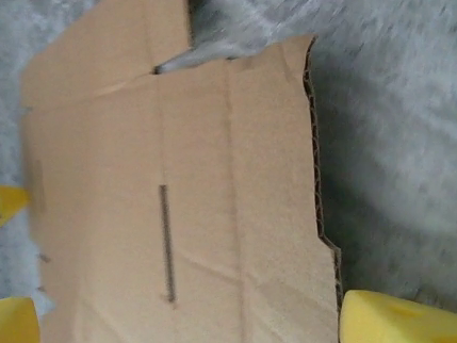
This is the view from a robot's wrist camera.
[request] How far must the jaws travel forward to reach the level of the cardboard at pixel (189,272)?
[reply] Around 70 millimetres.
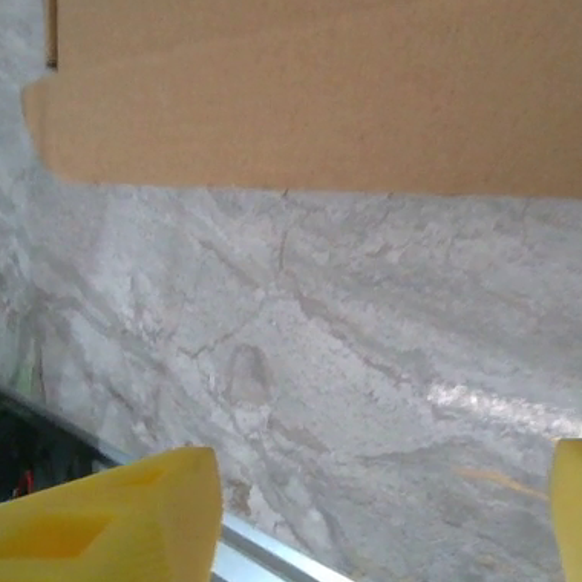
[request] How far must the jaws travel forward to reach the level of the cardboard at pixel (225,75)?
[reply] Around 137 millimetres.
